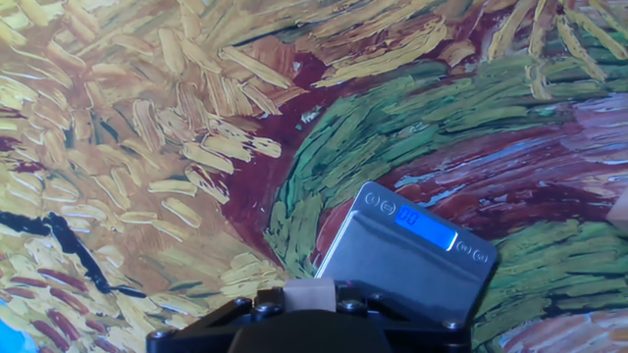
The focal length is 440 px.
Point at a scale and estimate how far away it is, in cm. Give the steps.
Pixel: (408, 256)
Edges: (340, 227), (479, 296)
Span in pixels = sqrt((479 - 340)**2 + (296 - 227)**2) = 155 px
Physical span ~ 10.7 cm
Distance from the camera = focal length * physical span / span in pixels = 440 * 10.7 / 155 = 30.4 cm
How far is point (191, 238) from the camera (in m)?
0.326
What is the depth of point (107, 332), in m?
0.323
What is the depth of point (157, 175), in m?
0.330
